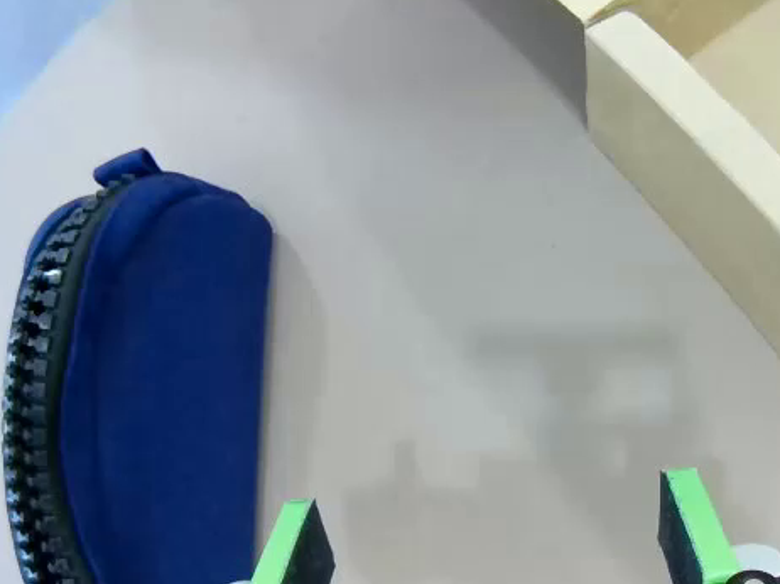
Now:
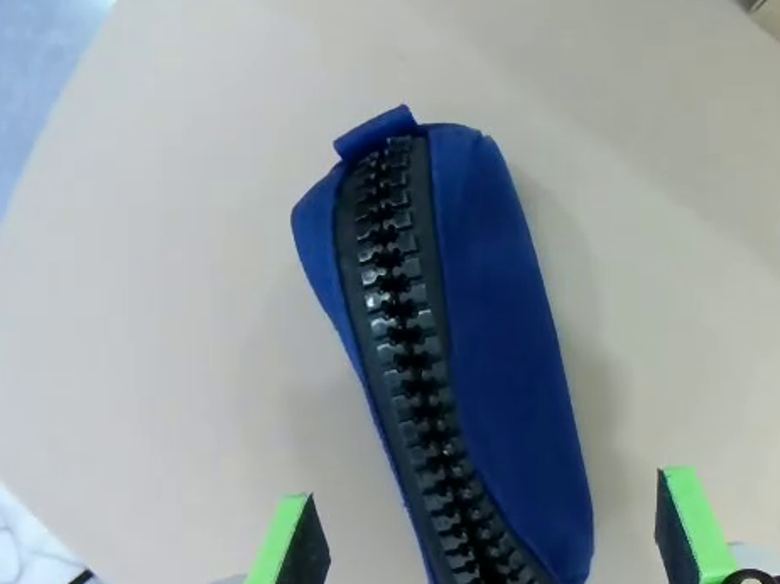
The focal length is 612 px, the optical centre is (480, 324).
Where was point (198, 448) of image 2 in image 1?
hidden
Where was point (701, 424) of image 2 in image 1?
[388, 567]
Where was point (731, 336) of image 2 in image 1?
[446, 486]
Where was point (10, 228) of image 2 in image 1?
out of view
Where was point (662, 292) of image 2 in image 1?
[382, 411]
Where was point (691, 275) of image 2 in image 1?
[418, 404]
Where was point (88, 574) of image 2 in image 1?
hidden
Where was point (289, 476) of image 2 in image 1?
hidden
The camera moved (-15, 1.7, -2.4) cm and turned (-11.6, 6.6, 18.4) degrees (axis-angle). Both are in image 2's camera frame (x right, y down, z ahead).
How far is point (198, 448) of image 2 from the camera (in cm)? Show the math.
In image 1: hidden, so can't triangulate
Depth ≈ 29.6 cm
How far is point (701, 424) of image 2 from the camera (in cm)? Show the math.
In image 1: (388, 567)
Lens distortion: too large to triangulate
Depth ≈ 28.5 cm
